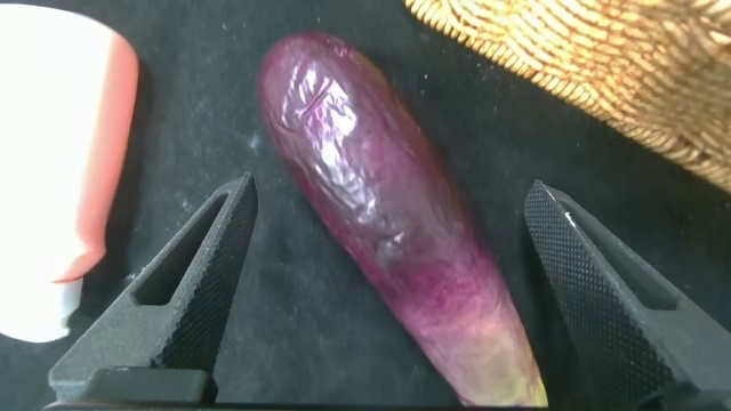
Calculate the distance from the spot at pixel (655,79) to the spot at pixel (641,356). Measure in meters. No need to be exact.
Approximately 0.08 m

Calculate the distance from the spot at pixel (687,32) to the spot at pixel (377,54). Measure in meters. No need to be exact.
Approximately 0.09 m

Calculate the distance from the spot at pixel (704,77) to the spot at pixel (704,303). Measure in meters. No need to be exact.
Approximately 0.08 m

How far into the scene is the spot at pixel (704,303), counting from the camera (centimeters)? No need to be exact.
Approximately 13 cm

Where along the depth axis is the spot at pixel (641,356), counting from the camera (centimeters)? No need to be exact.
Approximately 7 cm

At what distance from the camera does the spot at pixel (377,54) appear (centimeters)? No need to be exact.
Approximately 14 cm

